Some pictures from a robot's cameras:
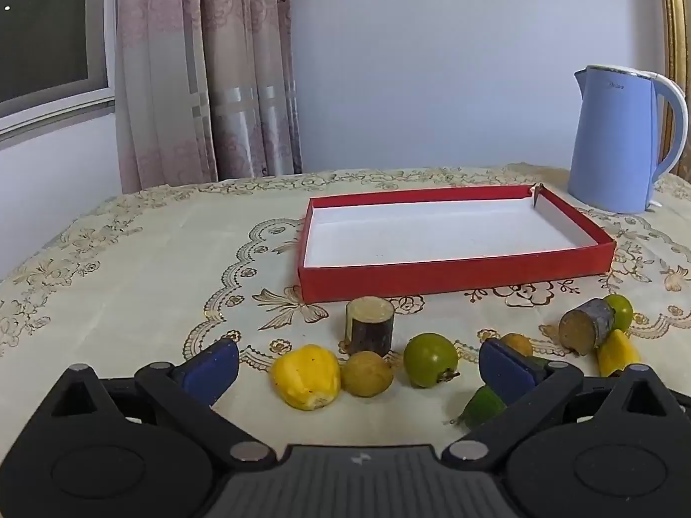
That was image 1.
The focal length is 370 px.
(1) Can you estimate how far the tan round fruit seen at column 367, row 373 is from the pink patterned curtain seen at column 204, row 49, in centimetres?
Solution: roughly 95.7 cm
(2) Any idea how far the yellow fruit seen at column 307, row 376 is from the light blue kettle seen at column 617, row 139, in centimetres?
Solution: The distance is about 55.1 cm.
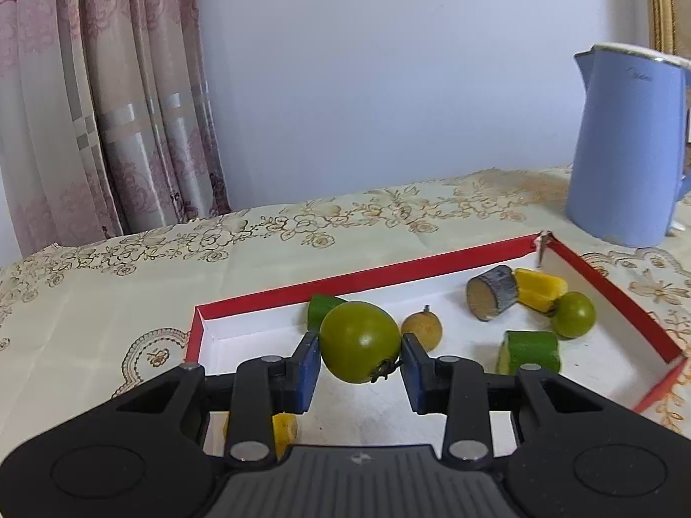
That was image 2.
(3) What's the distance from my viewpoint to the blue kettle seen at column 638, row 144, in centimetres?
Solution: The blue kettle seen at column 638, row 144 sits about 31.8 cm away.
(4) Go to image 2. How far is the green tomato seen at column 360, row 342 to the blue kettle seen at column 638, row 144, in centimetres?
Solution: The distance is about 38.8 cm.
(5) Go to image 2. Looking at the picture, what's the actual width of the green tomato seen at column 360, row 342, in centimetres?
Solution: The green tomato seen at column 360, row 342: about 3.3 cm.
